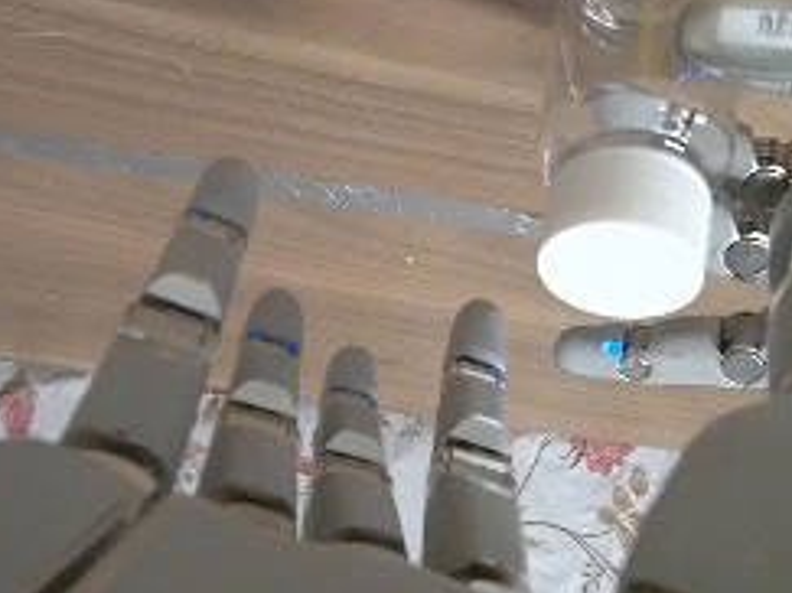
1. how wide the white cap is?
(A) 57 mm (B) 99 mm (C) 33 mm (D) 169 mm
C
